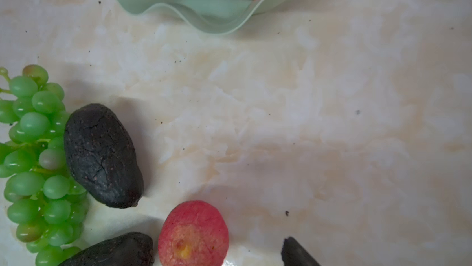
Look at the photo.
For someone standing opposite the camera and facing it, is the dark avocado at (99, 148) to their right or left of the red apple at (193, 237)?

Right.

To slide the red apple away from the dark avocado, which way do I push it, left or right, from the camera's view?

Right.

